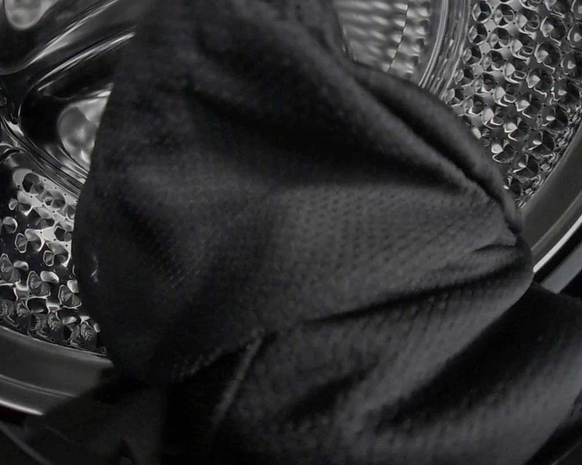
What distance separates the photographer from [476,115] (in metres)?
0.193

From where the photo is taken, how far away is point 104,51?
0.397ft

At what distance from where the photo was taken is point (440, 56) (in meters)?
0.204

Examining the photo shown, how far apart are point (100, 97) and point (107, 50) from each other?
4.8 centimetres

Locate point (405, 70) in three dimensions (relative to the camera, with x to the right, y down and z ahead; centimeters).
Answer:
(13.8, -19.5, 22.6)

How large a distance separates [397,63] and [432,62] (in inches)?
1.96

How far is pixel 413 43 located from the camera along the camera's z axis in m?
0.203

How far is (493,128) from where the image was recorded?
18.0 centimetres

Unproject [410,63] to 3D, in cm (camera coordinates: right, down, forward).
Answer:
(14.4, -20.3, 22.0)

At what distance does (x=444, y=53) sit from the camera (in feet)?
0.653

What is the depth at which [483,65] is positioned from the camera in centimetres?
16.7

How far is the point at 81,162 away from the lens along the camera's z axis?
0.633 ft

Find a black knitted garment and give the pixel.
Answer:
(295,282)
